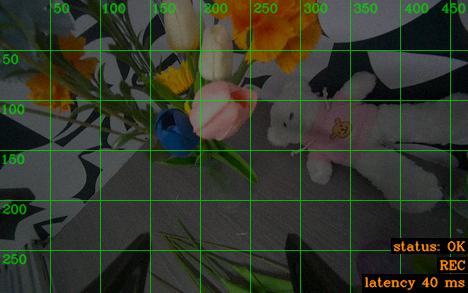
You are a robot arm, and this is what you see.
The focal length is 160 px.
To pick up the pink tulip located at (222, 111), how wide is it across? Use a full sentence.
The real-world width of the pink tulip located at (222, 111) is close to 3.4cm.

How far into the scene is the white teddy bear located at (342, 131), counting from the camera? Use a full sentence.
Seen from the camera, the white teddy bear located at (342, 131) lies at a depth of 31.3cm.

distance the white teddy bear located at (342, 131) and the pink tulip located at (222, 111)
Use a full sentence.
A straight line from the white teddy bear located at (342, 131) to the pink tulip located at (222, 111) would be 31.7cm long.

